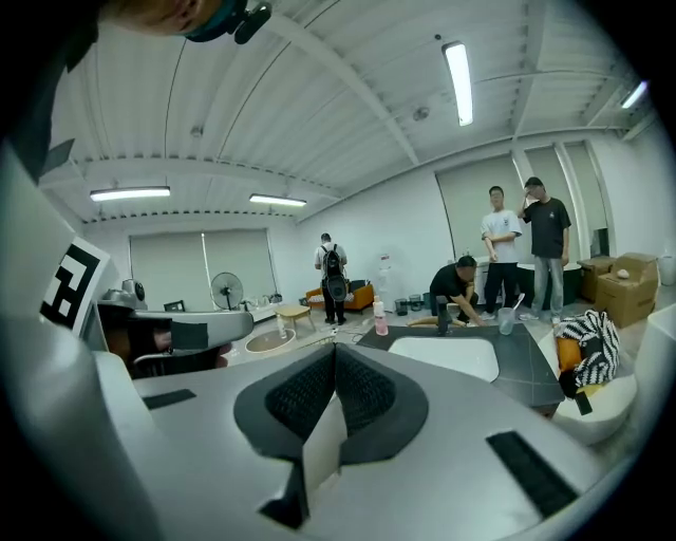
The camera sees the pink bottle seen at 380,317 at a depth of 0.78 m.
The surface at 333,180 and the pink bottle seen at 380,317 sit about 2.92 m from each other.
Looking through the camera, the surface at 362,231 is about 3.46 m away.
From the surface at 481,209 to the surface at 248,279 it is 5.05 m.
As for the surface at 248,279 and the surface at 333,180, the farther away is the surface at 248,279.
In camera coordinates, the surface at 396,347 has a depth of 0.67 m.
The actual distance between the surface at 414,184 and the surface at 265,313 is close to 4.29 m.
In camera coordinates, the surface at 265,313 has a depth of 3.62 m.
